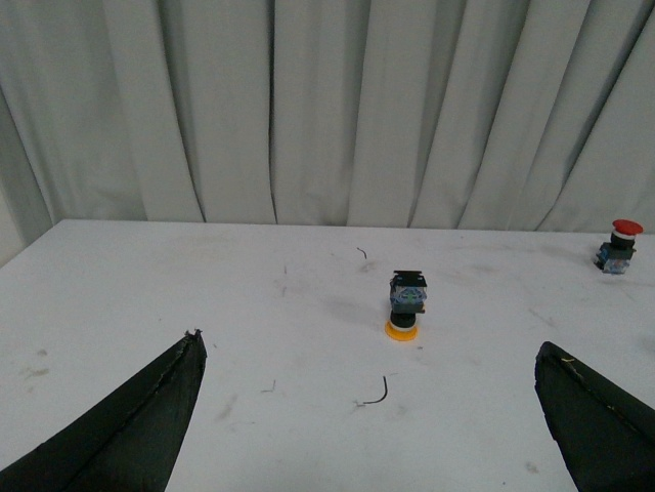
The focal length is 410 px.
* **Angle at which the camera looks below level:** 30°
